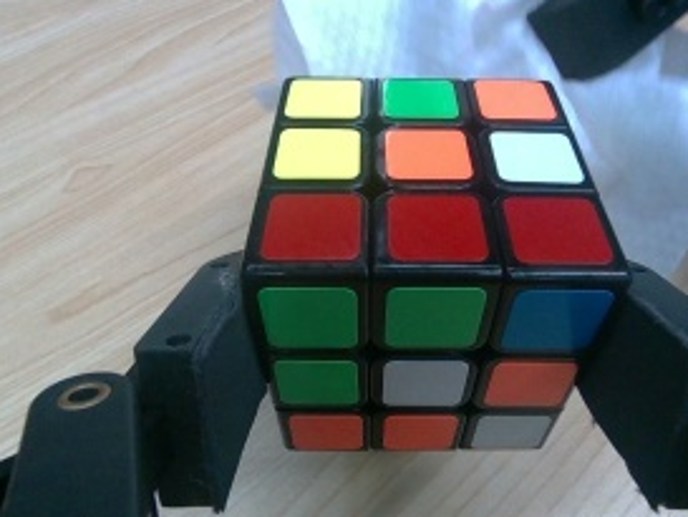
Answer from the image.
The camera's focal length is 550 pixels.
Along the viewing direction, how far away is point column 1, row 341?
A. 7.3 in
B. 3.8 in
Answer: A.
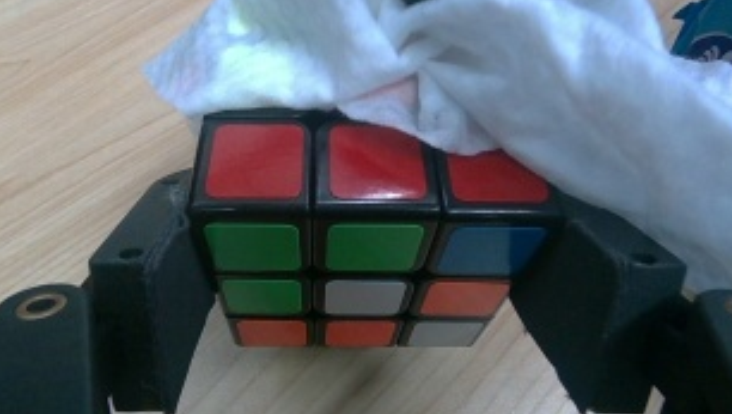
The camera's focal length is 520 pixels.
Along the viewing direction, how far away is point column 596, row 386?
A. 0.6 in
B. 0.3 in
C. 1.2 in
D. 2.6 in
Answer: D.
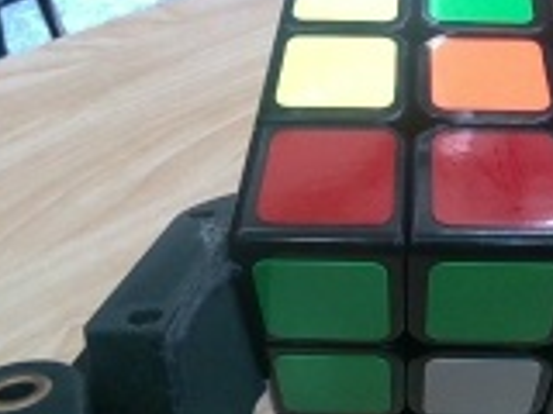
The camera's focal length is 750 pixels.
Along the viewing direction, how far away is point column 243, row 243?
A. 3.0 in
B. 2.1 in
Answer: A.
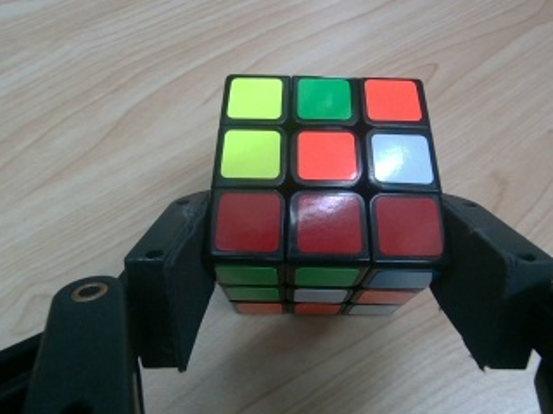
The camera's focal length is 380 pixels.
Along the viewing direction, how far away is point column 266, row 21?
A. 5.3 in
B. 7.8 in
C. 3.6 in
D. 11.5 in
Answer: B.
